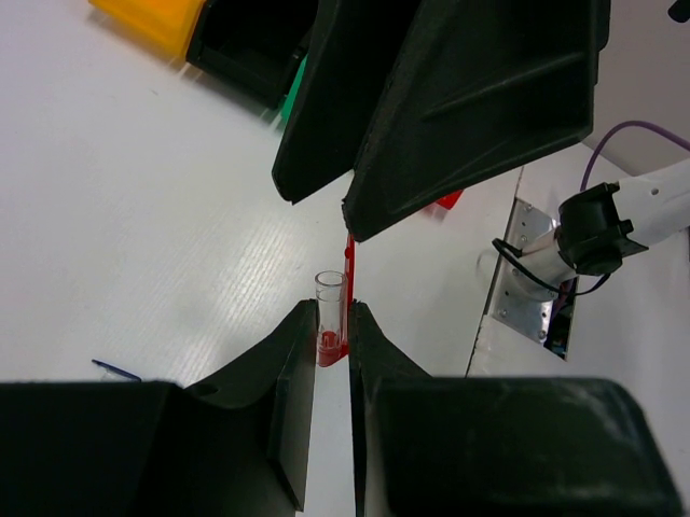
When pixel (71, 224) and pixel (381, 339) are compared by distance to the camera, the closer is pixel (381, 339).
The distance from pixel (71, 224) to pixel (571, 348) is sixty-one centimetres.
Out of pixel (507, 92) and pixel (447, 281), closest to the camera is pixel (507, 92).
